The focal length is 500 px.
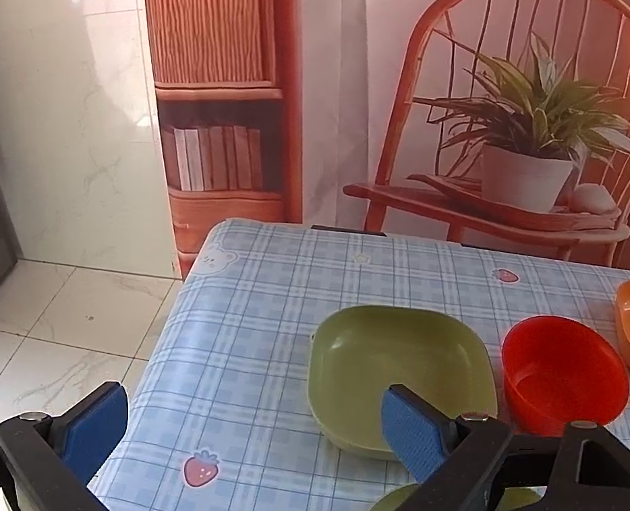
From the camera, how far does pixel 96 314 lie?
116.2 cm

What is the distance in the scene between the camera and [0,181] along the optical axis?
1.165 meters

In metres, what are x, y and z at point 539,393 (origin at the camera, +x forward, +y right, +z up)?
(0.389, 0.194, -0.114)

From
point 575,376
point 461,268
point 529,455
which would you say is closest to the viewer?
point 529,455

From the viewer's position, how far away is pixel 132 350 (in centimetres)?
107.6

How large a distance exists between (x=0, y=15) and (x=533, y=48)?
1.077 metres

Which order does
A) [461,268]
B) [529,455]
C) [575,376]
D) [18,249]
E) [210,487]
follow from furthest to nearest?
1. [18,249]
2. [461,268]
3. [575,376]
4. [210,487]
5. [529,455]

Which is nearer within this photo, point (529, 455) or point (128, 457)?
point (529, 455)

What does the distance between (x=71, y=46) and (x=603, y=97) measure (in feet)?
3.306

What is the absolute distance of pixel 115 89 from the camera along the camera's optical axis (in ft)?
3.249

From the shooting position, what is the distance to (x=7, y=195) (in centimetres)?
119.3

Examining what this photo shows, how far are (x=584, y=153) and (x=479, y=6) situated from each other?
9.99 inches

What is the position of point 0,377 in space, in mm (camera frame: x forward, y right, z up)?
(967, -714, -279)

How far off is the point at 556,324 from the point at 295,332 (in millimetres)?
234

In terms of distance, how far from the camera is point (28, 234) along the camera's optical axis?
126.5 cm

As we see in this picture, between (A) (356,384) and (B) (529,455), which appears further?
(A) (356,384)

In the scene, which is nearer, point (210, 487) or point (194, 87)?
point (210, 487)

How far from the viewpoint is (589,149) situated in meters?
0.626

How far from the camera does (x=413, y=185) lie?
0.717m

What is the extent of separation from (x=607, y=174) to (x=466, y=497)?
72.4 cm

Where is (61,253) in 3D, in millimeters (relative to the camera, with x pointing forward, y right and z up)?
(1290, -707, 10)

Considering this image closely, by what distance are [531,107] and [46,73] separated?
99.2 cm

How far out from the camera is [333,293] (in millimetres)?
493
